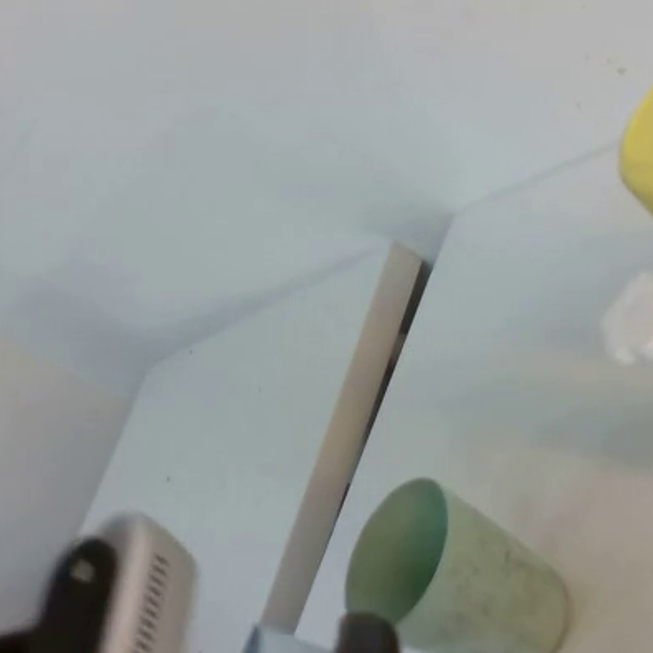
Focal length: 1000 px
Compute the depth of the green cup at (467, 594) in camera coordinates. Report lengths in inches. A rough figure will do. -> roughly 15 inches
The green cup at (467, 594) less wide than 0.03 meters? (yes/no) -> no
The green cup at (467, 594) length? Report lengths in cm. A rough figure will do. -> roughly 9 centimeters
